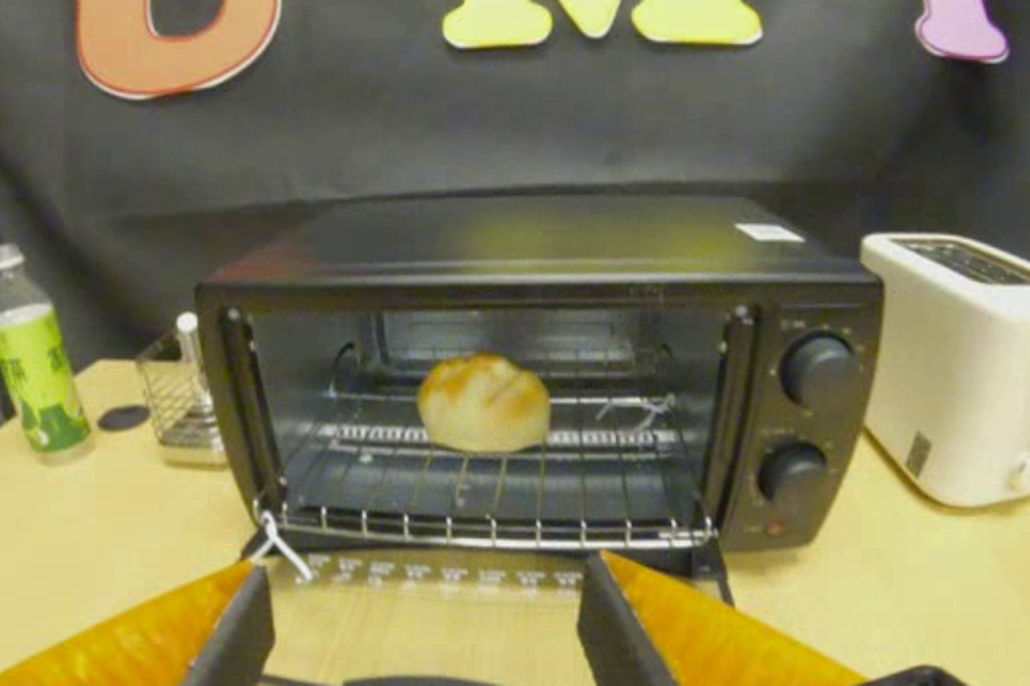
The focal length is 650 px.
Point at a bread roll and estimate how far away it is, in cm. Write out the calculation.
Location: (481, 401)
Endpoints: (419, 403), (548, 403)
Size in pixels = 548 − 419 = 129 px
Actual size ≈ 6.8 cm
Depth = focal length × actual size ÷ size in pixels = 650 × 6.8 ÷ 129 = 34.3 cm
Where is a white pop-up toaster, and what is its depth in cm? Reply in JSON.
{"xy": [977, 445], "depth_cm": 29.9}
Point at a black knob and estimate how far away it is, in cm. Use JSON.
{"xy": [817, 371], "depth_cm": 25.0}
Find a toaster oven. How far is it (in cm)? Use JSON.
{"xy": [684, 401], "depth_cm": 35.3}
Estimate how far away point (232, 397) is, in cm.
32.2
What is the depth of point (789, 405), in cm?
26.9
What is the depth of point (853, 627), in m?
0.26
